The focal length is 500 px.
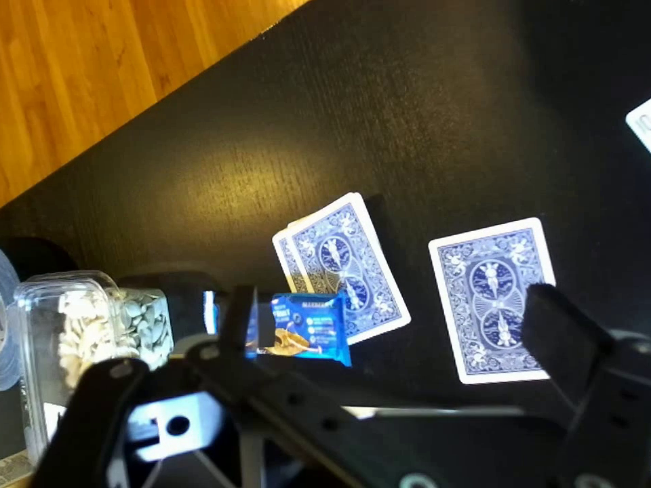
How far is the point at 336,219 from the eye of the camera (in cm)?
33.5

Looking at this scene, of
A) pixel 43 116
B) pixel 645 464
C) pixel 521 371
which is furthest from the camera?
pixel 43 116

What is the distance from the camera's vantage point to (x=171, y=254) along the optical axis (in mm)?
426

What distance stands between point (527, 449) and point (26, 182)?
2.194m

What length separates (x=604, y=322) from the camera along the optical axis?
0.272 m

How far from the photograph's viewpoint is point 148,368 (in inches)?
4.36

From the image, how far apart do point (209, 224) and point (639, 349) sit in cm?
33.2

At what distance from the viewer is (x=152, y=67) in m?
1.498

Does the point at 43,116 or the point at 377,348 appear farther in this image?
the point at 43,116

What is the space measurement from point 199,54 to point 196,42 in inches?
1.38

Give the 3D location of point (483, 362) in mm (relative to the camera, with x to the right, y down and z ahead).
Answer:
(94, 72, 303)

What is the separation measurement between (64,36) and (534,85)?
1892 millimetres

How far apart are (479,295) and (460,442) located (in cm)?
22.2

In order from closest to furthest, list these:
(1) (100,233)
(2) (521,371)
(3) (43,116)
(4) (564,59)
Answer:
(4) (564,59), (2) (521,371), (1) (100,233), (3) (43,116)

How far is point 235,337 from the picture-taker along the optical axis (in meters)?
0.124

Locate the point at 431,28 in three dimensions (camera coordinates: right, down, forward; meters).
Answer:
(0.064, -0.130, 0.305)

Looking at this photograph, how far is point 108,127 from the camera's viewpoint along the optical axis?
1.616 metres

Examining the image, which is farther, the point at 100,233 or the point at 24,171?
the point at 24,171

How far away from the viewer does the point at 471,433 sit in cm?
9.3

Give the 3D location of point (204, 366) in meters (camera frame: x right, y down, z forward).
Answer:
(-0.027, 0.027, 0.109)

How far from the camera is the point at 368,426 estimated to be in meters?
0.085

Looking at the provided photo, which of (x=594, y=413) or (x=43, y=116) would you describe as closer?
(x=594, y=413)

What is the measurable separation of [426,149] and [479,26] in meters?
0.074
